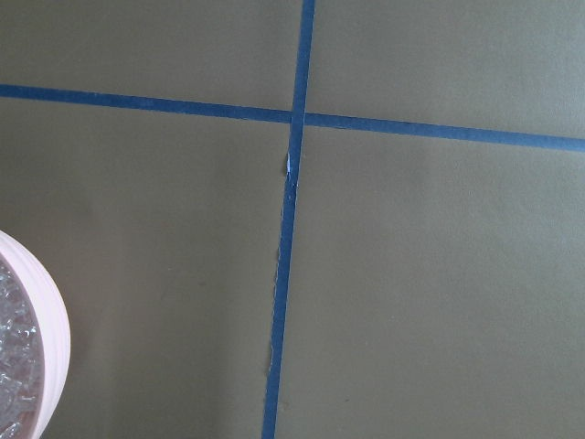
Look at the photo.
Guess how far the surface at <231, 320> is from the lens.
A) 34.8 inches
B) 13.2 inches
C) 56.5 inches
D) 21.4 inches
B
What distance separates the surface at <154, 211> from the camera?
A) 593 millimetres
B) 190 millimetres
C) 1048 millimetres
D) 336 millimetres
D
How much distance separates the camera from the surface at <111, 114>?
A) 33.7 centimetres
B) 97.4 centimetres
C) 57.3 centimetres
A
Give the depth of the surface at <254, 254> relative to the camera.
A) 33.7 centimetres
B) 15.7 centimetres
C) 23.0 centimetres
A
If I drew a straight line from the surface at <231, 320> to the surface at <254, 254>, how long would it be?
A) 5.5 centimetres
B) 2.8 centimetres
A
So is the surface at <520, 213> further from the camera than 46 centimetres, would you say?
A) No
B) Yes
A
